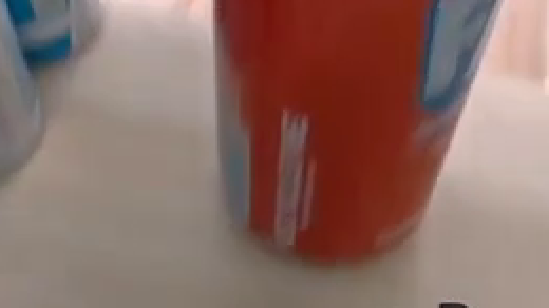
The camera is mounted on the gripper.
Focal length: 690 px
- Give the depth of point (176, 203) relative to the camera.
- 214 millimeters
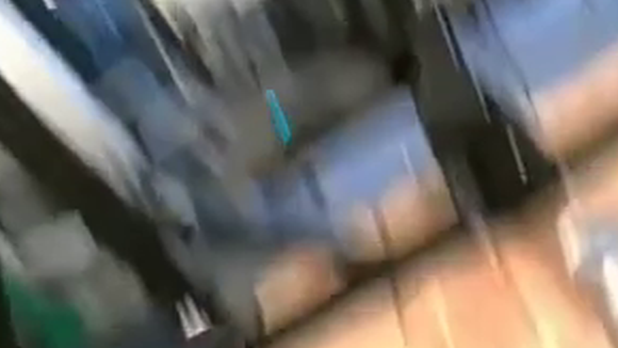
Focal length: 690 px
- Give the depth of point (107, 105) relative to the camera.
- 3818 millimeters
